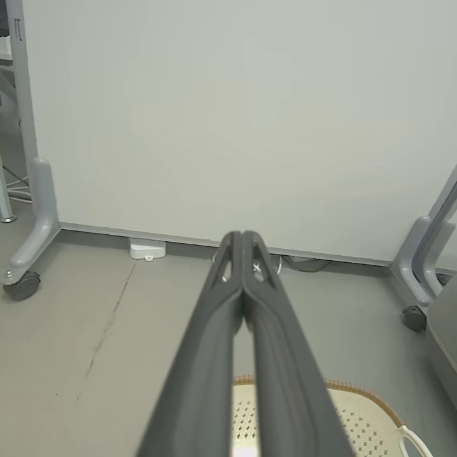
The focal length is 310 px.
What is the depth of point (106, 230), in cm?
78.5
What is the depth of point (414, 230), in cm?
84.7
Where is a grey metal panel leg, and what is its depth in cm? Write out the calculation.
Position in the image: (46, 226)
Edges: (23, 274), (51, 173)
Size in pixels = sqrt((51 - 23)^2 + (274 - 173)^2) = 105 px
Physical size ≈ 23.1 cm
Depth = focal length * physical size / size in pixels = 310 * 23.1 / 105 = 68.2 cm
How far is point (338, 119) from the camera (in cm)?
67.2
